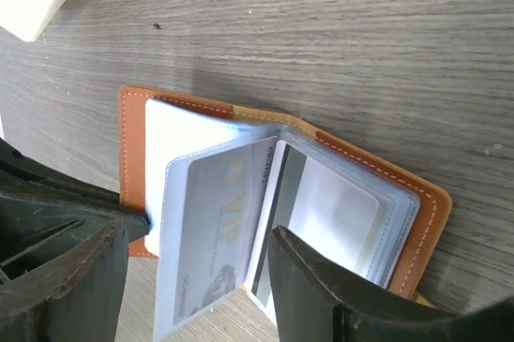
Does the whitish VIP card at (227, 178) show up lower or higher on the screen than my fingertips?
Higher
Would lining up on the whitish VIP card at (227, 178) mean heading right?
Yep
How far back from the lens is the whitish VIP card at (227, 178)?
16.8 centimeters
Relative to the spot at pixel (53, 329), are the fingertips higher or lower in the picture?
Higher
